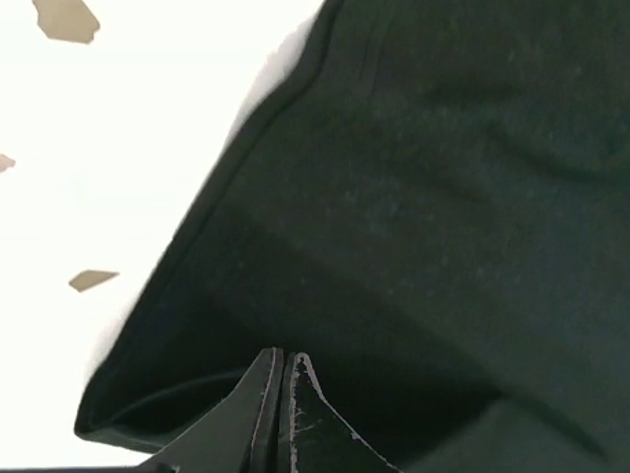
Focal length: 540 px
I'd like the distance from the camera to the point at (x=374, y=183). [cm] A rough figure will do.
22 centimetres
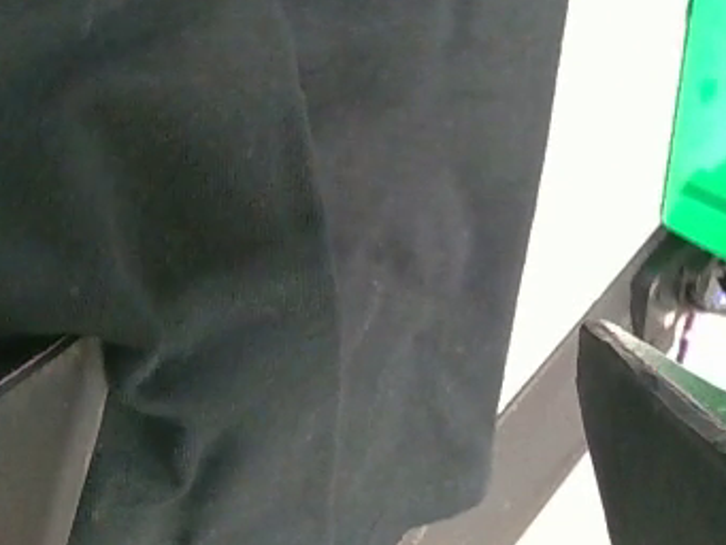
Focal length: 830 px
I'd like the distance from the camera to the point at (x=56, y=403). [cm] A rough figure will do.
13 centimetres
